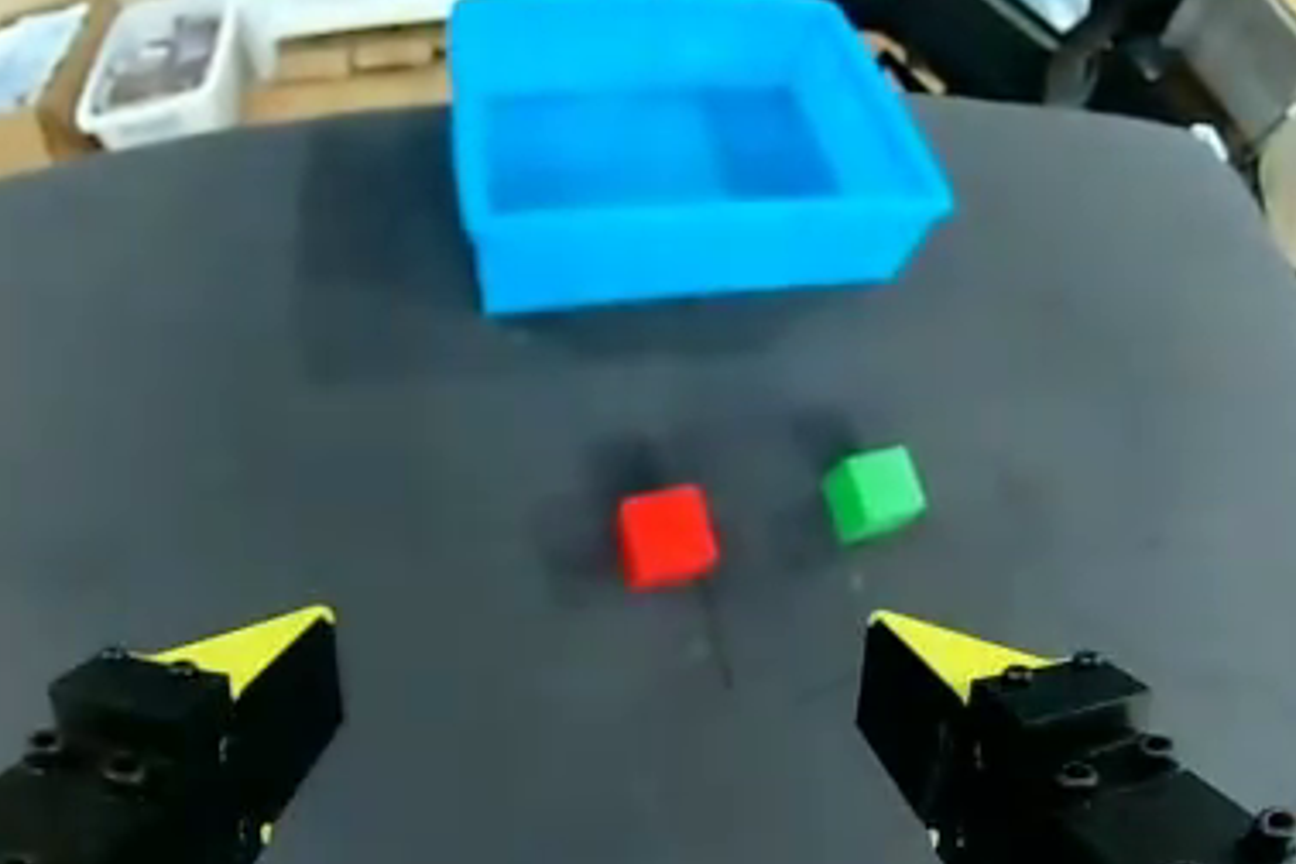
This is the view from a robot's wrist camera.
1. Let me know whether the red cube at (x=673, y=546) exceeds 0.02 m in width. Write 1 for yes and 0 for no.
1
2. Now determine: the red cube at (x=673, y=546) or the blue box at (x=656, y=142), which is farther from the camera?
The blue box.
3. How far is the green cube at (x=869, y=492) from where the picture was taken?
Maybe 28.4 cm.
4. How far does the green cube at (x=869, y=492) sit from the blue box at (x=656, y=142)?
That's roughly 22.9 cm.
